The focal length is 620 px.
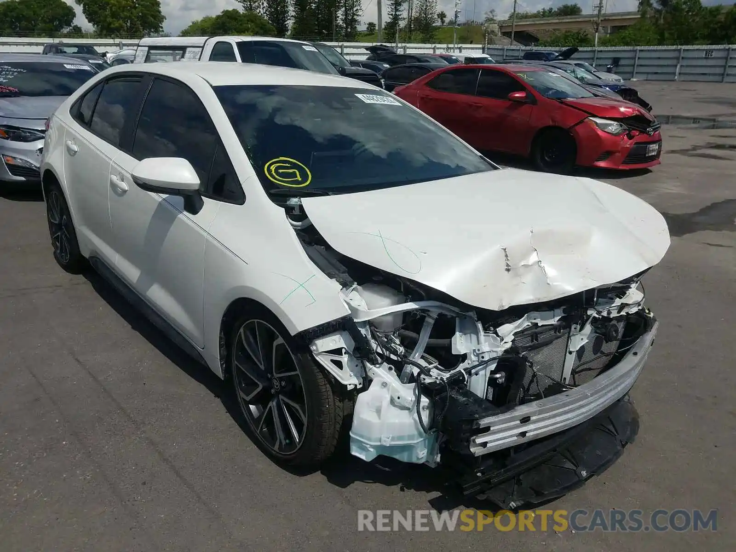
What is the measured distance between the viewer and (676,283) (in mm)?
5457

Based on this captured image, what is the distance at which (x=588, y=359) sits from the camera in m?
3.02

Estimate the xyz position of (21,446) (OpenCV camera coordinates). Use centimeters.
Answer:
(-170, 84, 305)

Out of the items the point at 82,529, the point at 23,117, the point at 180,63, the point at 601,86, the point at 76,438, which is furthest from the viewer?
the point at 601,86

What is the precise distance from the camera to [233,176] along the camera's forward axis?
308 centimetres

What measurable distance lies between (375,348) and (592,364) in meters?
1.22

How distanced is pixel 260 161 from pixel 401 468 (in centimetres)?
166

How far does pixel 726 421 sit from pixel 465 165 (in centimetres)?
207

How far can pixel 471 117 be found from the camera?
35.2 feet

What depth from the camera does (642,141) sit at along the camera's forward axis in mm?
9430

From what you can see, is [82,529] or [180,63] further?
[180,63]

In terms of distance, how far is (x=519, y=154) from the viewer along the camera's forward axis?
10.2 meters

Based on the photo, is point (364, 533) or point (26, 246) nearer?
point (364, 533)

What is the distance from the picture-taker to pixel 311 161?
10.7ft

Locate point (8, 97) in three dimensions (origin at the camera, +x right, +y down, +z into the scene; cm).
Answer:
(-465, -232, 804)

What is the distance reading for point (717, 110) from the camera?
19.4m

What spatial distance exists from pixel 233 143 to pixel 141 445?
1.58 m

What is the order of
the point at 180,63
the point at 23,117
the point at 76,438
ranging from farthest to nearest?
the point at 23,117, the point at 180,63, the point at 76,438

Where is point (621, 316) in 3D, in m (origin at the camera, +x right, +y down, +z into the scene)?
(1.23, 0.20, 3.02)

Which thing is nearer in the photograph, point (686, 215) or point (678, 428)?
point (678, 428)

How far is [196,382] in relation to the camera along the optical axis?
366 cm

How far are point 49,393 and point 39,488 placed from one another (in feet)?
2.84

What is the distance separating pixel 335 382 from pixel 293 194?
3.21 feet
